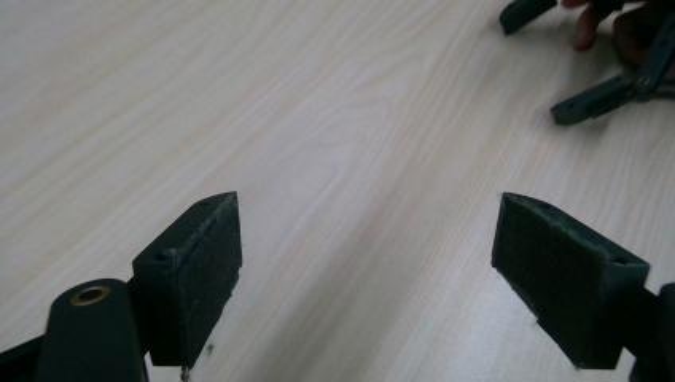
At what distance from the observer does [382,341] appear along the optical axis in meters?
0.171

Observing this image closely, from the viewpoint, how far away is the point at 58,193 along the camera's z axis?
19.5 centimetres

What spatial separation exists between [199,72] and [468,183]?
198mm

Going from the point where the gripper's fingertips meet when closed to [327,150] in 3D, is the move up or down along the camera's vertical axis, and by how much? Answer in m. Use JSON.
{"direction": "up", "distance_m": 0.033}

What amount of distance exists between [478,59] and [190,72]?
0.217 metres

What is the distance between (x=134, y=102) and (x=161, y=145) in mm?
42

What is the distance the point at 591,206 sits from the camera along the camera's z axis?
0.214 meters

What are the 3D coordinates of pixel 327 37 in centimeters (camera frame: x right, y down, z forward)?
(-0.8, -12.0, 26.9)

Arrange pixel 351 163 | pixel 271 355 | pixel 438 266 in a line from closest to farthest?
pixel 271 355
pixel 438 266
pixel 351 163

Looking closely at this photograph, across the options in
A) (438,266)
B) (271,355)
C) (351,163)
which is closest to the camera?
(271,355)

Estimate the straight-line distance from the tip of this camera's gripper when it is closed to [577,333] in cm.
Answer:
6.3

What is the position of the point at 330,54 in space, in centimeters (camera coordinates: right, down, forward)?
(-0.6, -10.3, 26.0)

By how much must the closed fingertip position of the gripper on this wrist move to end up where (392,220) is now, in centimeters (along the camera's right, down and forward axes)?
(2.2, 0.9, 8.7)

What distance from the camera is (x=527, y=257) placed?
0.277 feet

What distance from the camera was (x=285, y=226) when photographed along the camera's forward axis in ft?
0.639

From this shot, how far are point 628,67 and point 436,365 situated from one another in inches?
10.86

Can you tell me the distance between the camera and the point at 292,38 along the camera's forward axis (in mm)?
265

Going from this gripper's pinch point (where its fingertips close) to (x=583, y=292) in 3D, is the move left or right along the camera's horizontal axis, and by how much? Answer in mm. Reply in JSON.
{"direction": "right", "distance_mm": 39}

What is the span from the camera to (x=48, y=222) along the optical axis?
0.615 feet

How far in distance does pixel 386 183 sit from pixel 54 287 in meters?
0.184

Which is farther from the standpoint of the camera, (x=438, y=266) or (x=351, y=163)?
(x=351, y=163)

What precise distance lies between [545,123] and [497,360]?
16.5 cm

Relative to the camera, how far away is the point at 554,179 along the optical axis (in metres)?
0.222

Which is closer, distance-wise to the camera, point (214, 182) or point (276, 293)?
point (276, 293)

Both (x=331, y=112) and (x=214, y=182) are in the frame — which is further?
(x=331, y=112)

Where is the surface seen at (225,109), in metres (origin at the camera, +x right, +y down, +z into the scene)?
(-0.075, -0.055, 0.230)

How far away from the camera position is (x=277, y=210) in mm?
199
